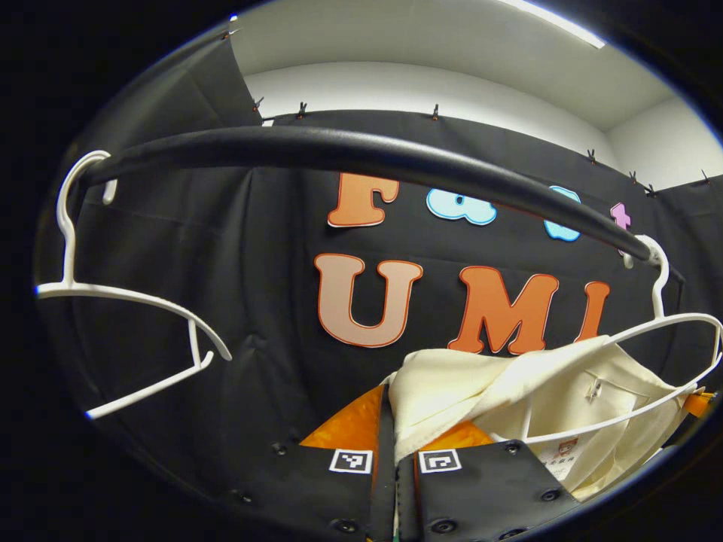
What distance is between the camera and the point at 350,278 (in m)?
0.725

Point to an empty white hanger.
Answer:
[122, 293]

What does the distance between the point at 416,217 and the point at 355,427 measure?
0.690m

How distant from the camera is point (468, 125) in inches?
28.83

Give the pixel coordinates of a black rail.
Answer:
[337,150]

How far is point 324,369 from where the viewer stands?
2.456 ft

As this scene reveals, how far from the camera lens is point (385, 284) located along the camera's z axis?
0.700 metres

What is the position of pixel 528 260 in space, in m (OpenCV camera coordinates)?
(0.518, -0.042, 0.623)

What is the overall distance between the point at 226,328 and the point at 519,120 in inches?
57.63

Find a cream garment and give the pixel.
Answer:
(562, 399)

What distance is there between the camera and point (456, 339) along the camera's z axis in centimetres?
64.7

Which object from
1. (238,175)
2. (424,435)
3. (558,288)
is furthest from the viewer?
(238,175)

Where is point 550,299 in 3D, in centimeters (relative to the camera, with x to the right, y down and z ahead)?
(59.6, 10.5, 59.0)

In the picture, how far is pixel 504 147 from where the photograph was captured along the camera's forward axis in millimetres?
695

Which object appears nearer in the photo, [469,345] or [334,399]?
[469,345]

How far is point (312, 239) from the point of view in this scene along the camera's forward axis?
0.770m

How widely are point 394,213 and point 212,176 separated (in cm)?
60.9

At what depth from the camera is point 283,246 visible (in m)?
0.807

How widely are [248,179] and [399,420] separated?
2.999 feet

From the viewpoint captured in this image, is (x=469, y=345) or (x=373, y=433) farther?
(x=469, y=345)
